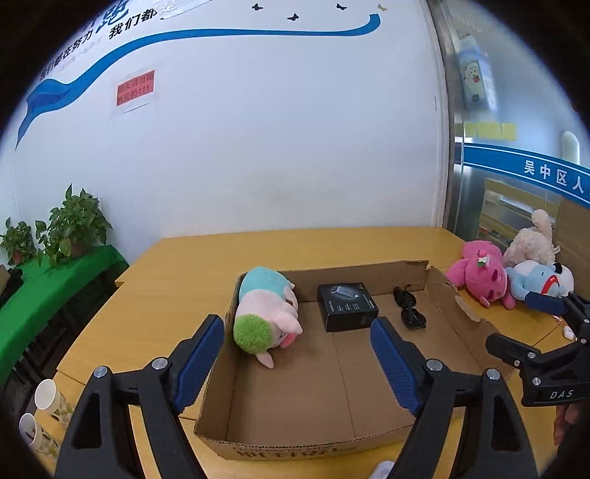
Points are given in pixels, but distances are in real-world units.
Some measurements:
I'd like to know the distance between pixel (381, 133) and pixel (386, 329). Reply in plain English.
94.3 cm
what depth is pixel (460, 125) at
Reply in plain English.
Close to 73.5 cm.
So how far away from us is pixel (149, 219) in this picture? Reply in plain English.
Around 89.8 cm.
Give me the direct distance from pixel (149, 219) to pixel (460, 125). Reply in plain English.
The distance is about 154.7 cm.
Next: pixel (365, 246) or pixel (249, 445), which is closer to the camera? Reply in plain English.
Closer: pixel (249, 445)
If I'm looking through this camera, how far away is pixel (381, 133)? Reply in plain English.
Estimated at 80.3 cm.
